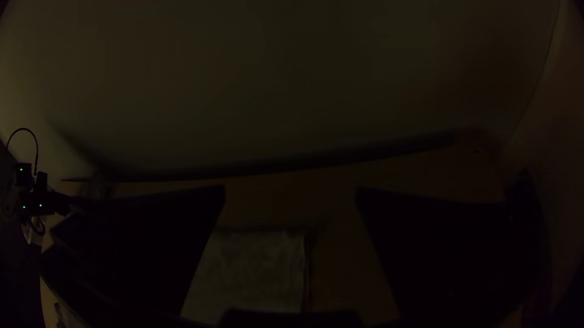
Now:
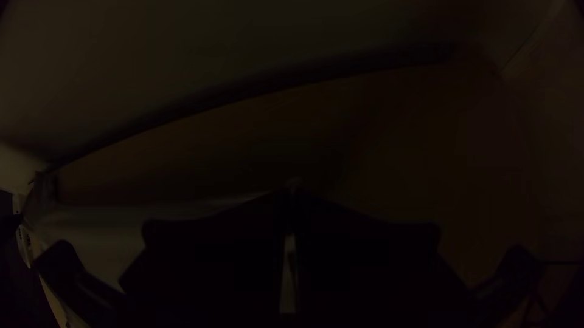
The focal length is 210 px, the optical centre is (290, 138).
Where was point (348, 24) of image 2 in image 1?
[360, 127]
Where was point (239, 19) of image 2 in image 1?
[290, 121]
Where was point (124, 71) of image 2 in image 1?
[206, 135]
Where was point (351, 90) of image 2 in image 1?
[356, 173]
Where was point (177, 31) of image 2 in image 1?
[250, 121]
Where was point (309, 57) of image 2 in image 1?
[333, 148]
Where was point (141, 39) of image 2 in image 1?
[225, 120]
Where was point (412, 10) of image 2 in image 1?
[406, 112]
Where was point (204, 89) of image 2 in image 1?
[259, 160]
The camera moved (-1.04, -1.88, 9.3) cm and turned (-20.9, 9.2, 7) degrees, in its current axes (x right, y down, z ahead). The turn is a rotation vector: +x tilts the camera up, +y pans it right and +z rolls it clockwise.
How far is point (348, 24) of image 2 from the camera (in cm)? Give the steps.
Match in image 1: (360, 127)
Lens distortion: too large to triangulate
Depth: about 16.0 cm
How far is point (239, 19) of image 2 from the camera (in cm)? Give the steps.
Match in image 1: (290, 121)
Lens distortion: too large to triangulate
Depth: about 13.2 cm
